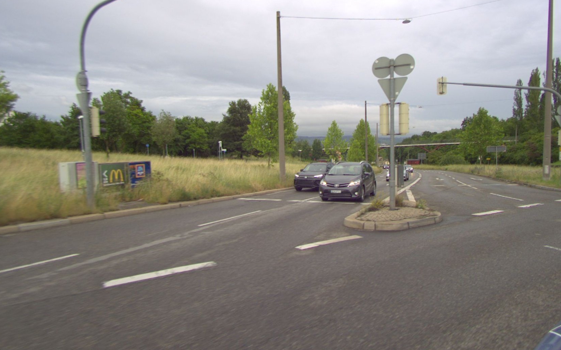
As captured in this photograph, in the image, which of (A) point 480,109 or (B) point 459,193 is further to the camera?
(A) point 480,109

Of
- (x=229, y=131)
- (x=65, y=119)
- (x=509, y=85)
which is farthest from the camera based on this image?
(x=229, y=131)

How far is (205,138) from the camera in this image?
79.2 metres

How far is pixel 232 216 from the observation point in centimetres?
953

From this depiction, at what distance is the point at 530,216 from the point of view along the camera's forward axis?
29.6ft

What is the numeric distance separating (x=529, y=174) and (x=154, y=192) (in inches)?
968

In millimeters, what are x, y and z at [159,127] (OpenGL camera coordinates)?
(-15526, 5911, -43699)

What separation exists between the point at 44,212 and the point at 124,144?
6321 cm

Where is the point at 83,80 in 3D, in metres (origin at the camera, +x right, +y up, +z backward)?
(-5.82, 2.69, -10.03)

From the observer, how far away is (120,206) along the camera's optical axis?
11.0 metres

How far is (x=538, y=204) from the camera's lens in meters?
11.3

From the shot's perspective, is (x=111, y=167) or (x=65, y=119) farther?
(x=65, y=119)

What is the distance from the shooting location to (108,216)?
9972 mm

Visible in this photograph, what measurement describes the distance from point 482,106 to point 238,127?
49.2 m

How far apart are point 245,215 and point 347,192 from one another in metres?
4.94

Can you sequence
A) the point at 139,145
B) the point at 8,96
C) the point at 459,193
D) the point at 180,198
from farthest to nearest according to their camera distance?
the point at 139,145 > the point at 8,96 > the point at 459,193 > the point at 180,198

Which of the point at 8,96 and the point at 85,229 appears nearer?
the point at 85,229

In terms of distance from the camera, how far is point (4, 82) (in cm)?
2381

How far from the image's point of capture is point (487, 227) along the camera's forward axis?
7.63 metres

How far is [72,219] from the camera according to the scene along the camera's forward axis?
908cm

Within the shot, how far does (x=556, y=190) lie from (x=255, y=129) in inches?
817

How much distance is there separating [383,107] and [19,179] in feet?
38.0

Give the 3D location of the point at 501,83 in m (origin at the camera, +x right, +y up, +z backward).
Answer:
(12.24, 4.89, -18.16)
